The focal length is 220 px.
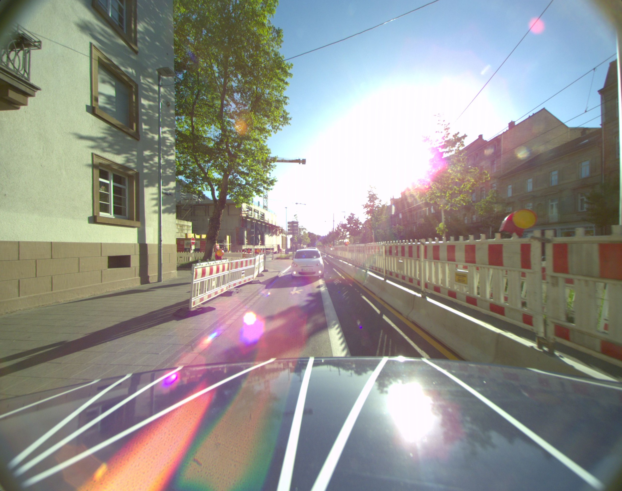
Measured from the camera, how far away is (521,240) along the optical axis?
103ft

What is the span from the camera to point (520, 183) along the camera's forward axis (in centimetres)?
3109

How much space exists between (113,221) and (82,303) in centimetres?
269

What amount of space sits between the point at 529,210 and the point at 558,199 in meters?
4.24

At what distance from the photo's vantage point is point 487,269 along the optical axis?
2656 mm

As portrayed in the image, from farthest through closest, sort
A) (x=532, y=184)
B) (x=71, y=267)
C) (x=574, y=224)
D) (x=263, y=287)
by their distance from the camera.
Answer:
1. (x=532, y=184)
2. (x=574, y=224)
3. (x=263, y=287)
4. (x=71, y=267)

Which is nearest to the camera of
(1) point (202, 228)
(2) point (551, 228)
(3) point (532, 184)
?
(2) point (551, 228)

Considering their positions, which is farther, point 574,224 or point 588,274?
point 574,224

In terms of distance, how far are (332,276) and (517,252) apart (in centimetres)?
2356

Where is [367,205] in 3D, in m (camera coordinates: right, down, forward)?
(4.76, -3.67, 18.76)

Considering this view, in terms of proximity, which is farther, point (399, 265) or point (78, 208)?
point (78, 208)

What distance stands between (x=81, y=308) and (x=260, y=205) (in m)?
48.6

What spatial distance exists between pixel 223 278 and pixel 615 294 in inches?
273

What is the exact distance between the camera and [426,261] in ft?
12.8

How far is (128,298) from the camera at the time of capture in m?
6.67

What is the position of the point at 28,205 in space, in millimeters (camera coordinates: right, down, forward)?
(-6451, -957, 4965)

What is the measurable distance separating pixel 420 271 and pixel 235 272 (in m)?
5.71

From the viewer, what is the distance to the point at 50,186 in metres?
5.37

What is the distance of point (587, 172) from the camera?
78.0 feet

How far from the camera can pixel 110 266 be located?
7.20 metres

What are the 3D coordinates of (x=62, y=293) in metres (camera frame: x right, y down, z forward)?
(-6.42, 1.17, 5.61)

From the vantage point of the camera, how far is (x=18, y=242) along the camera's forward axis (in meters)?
4.81

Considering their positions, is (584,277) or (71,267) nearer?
(584,277)
